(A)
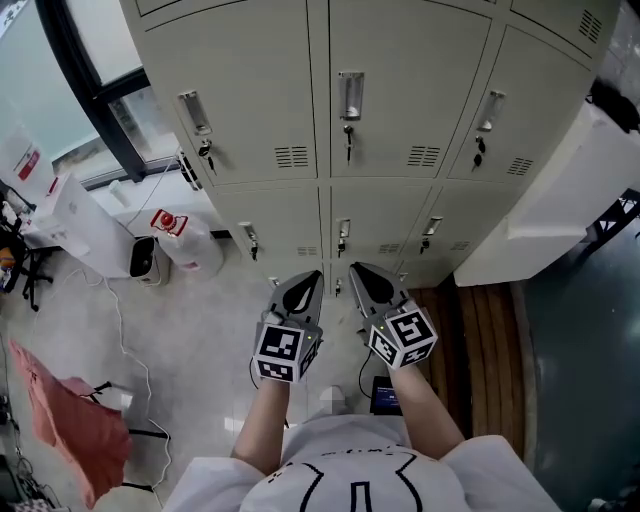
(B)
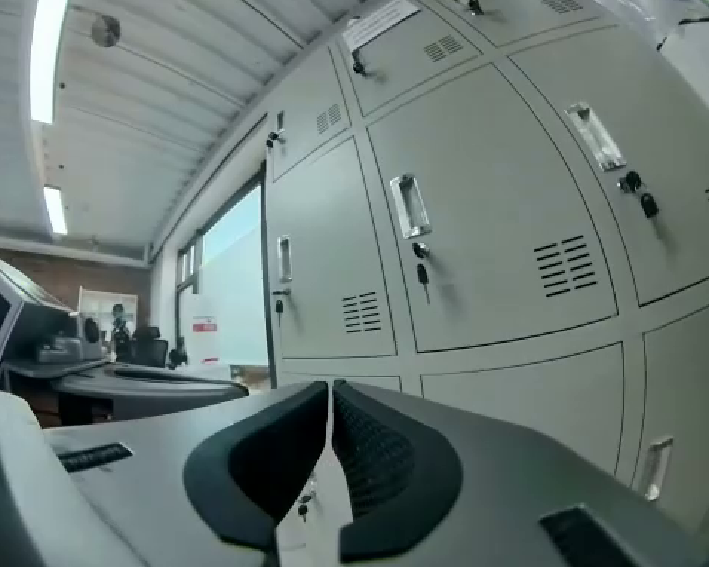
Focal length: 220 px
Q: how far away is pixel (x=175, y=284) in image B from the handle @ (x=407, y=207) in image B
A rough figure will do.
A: My estimate is 396 centimetres.
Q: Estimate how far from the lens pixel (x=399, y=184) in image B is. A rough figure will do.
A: 34 centimetres, roughly.
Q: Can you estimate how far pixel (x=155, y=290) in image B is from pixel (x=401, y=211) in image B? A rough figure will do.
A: 433 centimetres
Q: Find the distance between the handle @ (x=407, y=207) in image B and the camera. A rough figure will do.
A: Its depth is about 33 centimetres.
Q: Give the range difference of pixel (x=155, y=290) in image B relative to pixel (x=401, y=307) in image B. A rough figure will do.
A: 263 centimetres, approximately.
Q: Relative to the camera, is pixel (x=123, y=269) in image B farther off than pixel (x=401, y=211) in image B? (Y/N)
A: Y
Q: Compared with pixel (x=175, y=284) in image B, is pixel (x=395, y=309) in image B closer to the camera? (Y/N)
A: Y
